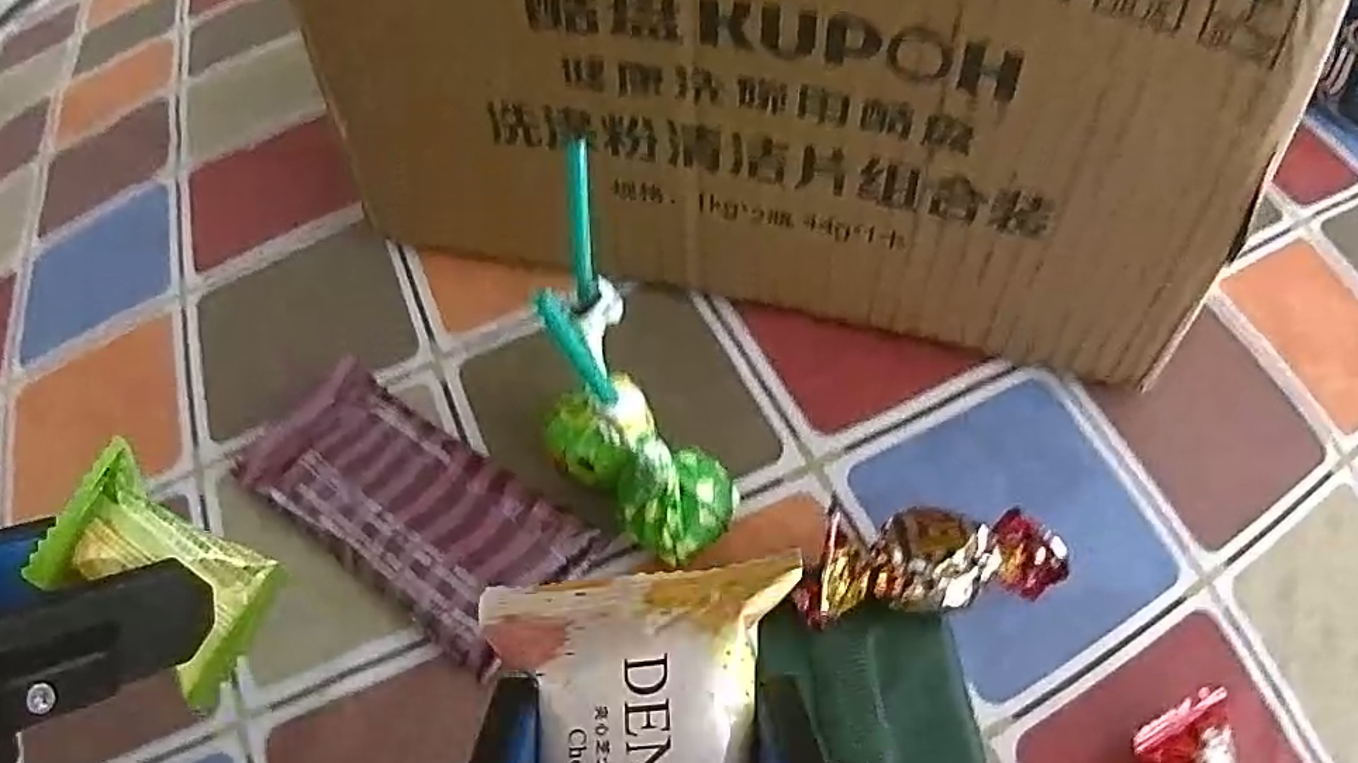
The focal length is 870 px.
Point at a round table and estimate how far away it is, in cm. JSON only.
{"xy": [99, 289], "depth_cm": 26.2}
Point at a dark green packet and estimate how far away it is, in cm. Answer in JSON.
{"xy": [894, 711], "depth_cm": 16.2}
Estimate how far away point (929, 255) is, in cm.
19.2
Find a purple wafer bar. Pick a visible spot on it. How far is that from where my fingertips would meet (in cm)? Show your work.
Where the fingertips would meet: at (651, 707), depth ≈ 12.9 cm
Purple wafer bar: at (422, 521), depth ≈ 19.6 cm
Forward = object depth − fingertip depth = 19.6 − 12.9 = 6.7 cm
Right of the fingertips ≈ -5.2 cm
Down from the fingertips ≈ -2.4 cm
Total distance = √(forward² + right² + down²) = √(6.7² + (-5.2)² + (-2.4)²) = 8.8 cm
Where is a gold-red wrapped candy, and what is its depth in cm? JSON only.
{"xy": [936, 563], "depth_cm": 16.0}
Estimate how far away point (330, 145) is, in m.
0.290
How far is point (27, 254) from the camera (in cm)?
28.0
